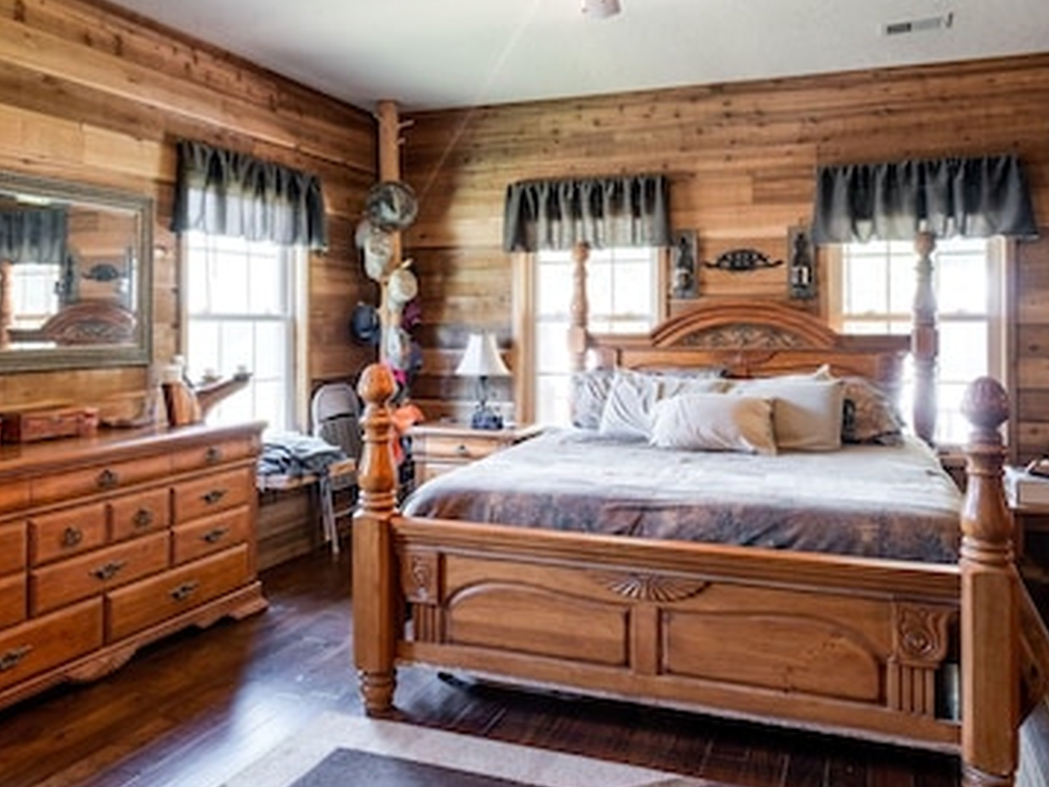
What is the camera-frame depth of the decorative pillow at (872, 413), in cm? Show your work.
Edge pixels: (860, 377), (860, 442)
Real span across the view ~ 30.8 cm
Span in pixels = 442 - 377 = 65 px
Focal length ~ 860 px
Distance = focal length * real span / span in pixels = 860 * 30.8 / 65 = 407.5 cm
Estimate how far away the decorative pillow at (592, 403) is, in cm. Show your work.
Edge pixels: (599, 367), (581, 429)
Real span across the view ~ 33.3 cm
Span in pixels = sqrt((599 - 581)**2 + (429 - 367)**2) = 65 px
Distance = focal length * real span / span in pixels = 860 * 33.3 / 65 = 440.6 cm
